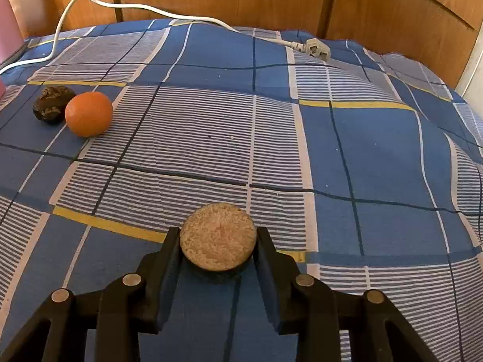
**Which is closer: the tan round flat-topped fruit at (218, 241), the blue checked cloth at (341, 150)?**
the tan round flat-topped fruit

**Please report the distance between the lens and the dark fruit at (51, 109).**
roughly 0.18 metres

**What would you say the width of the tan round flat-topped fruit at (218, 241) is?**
roughly 0.03 metres

